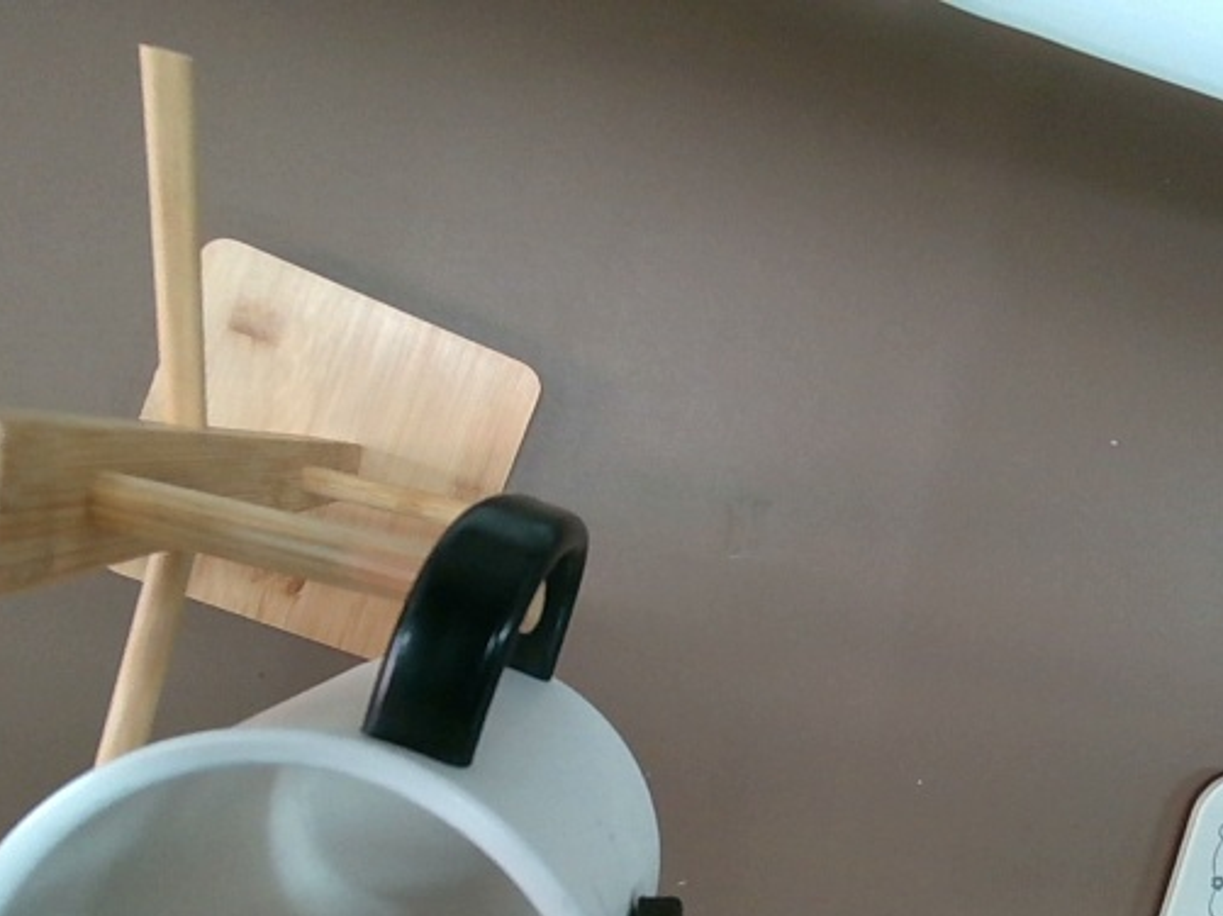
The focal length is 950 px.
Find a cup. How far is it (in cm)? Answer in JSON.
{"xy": [237, 890], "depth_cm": 16.9}
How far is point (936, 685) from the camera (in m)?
0.53
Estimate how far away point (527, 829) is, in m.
0.12
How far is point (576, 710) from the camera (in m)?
0.17
